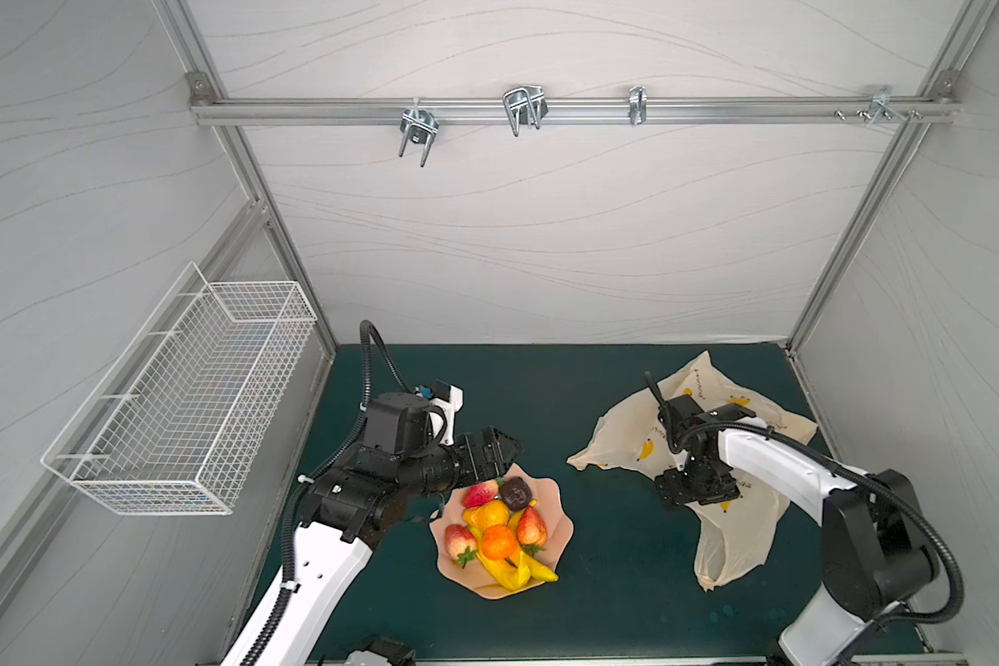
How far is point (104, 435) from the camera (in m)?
0.589
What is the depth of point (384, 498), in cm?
48.9
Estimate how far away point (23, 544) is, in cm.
49.9
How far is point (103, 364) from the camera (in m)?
0.625
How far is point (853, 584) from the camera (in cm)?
48.5
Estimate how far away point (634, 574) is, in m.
0.885
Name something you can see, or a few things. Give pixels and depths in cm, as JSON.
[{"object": "orange fruit", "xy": [498, 542], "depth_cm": 83.0}, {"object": "dark brown mangosteen fruit", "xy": [516, 493], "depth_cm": 89.6}, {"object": "yellow mango fruit", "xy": [494, 514], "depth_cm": 87.9}, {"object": "metal bolt clamp", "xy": [879, 107], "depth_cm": 79.1}, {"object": "white wire basket", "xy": [179, 425], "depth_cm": 69.7}, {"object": "aluminium crossbar rail", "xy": [558, 109], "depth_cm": 80.8}]
